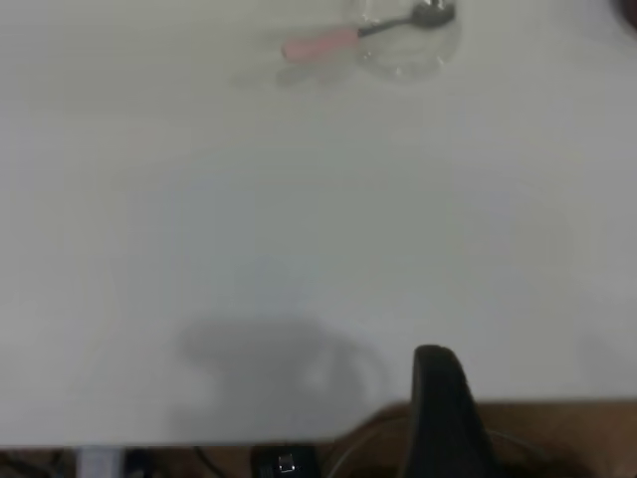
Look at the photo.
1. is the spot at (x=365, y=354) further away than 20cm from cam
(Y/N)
Y.
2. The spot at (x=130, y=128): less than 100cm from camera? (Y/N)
Y.
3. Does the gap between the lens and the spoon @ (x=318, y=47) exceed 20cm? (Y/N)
Y.
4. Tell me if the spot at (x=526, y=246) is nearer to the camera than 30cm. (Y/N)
N.
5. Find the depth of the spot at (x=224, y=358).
43.0cm.
